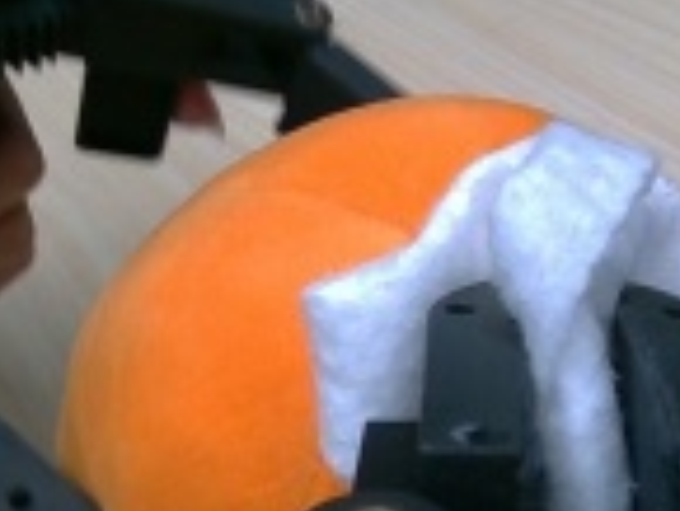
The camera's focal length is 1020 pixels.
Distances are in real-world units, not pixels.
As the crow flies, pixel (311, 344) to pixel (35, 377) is 21cm.
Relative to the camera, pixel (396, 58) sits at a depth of 39cm.
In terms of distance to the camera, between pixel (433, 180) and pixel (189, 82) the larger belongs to pixel (189, 82).
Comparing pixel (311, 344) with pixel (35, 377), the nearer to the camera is pixel (311, 344).
